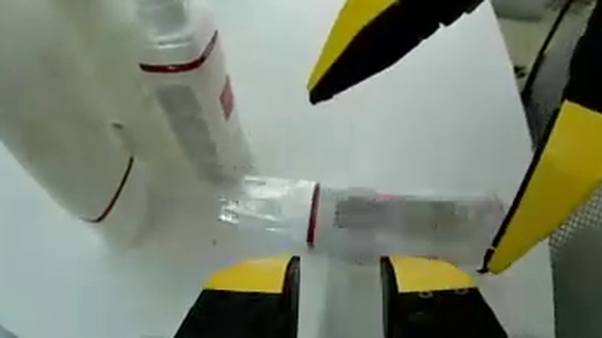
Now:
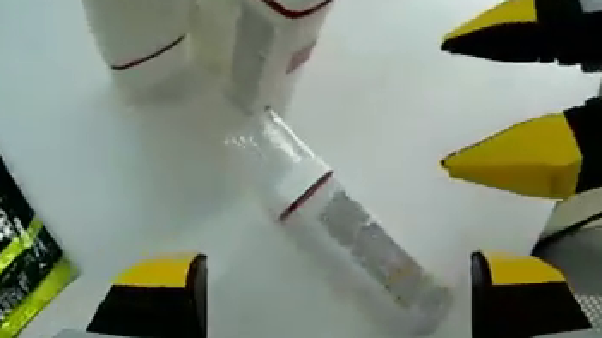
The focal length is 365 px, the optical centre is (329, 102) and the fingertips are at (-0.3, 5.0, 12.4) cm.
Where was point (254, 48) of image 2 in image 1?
[189, 117]
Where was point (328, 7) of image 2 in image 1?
[218, 43]
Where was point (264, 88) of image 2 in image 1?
[219, 141]
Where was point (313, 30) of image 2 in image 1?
[219, 66]
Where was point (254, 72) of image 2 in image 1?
[203, 136]
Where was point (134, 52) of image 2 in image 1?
[104, 198]
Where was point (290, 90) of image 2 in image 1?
[239, 130]
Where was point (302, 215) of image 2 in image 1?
[324, 232]
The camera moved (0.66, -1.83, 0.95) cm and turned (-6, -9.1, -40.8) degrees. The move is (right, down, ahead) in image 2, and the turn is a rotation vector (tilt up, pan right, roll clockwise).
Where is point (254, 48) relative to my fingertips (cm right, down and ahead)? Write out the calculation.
In image 1: (189, 117)
Lens distortion: too large to triangulate
Depth by eye ≈ 13.5 cm
Right of the camera = (x − centre x) × depth / focal length = (254 − 329) × 13.5 / 365 = -2.8 cm
Down from the camera = (y − centre y) × depth / focal length = (48 − 102) × 13.5 / 365 = -2.0 cm
Offset = (right, down, depth) − fingertips = (-2.8, -2.0, 13.5) − (-0.3, 5.0, 12.4) = (-2.5, -7.0, 1.1) cm
Would closing now pinch that exact spot? no
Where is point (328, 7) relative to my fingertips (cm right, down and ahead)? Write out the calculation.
In image 1: (218, 43)
Lens distortion: too large to triangulate
Depth by eye ≈ 12.9 cm
Right of the camera = (x − centre x) × depth / focal length = (328 − 329) × 12.9 / 365 = 0.0 cm
Down from the camera = (y − centre y) × depth / focal length = (7 − 102) × 12.9 / 365 = -3.4 cm
Offset = (right, down, depth) − fingertips = (0.0, -3.4, 12.9) − (-0.3, 5.0, 12.4) = (0.3, -8.4, 0.5) cm
Would closing now pinch that exact spot? no
